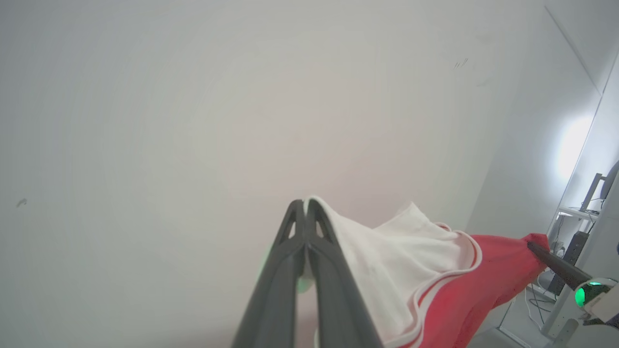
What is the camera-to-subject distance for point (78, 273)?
12.29 inches

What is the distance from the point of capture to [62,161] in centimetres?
29.3

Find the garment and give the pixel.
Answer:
(416,261)

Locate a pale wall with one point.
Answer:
(193, 121)

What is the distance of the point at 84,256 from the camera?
313 millimetres

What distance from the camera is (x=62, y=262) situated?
1.003 feet
